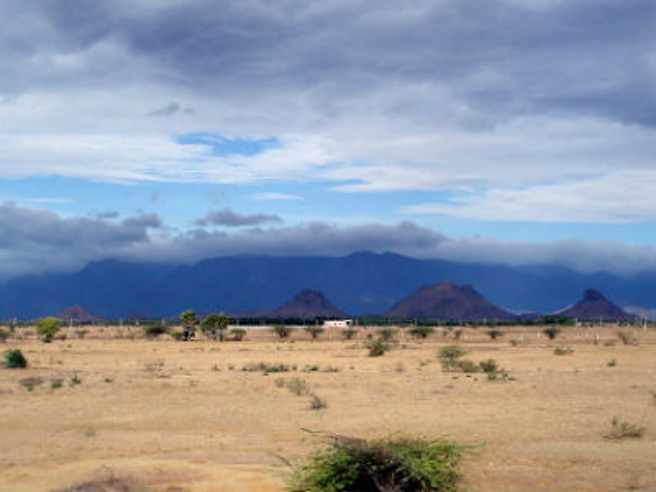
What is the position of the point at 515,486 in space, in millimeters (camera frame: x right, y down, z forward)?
(3153, 4042, 12650)

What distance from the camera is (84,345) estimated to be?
5875cm

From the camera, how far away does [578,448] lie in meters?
15.7

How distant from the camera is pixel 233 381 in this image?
2883 cm

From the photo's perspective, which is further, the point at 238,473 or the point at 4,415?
the point at 4,415

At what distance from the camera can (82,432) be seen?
17.8 metres

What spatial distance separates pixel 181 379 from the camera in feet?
96.8

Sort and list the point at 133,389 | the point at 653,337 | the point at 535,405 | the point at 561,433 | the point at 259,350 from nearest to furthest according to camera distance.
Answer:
the point at 561,433 → the point at 535,405 → the point at 133,389 → the point at 259,350 → the point at 653,337

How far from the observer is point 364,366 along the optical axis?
37098mm

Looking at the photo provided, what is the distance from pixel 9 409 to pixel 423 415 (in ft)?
38.6

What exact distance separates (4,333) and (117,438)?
60.8 m

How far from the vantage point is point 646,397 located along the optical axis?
23671 millimetres

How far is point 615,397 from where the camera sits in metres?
23.8

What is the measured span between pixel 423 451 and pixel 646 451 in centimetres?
617

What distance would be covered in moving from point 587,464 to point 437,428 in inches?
180

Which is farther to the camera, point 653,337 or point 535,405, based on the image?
point 653,337

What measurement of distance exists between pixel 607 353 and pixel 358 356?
15.3 metres

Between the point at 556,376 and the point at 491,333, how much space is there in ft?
160

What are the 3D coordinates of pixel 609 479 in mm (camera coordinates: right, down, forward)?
(4871, 4054, 13090)

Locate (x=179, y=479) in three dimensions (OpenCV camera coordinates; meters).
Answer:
(-2.53, 3.99, 12.67)

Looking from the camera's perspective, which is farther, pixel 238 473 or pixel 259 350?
pixel 259 350

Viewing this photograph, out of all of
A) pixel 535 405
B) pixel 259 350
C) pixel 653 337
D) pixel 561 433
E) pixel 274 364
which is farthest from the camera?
pixel 653 337

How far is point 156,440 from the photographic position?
16801 mm
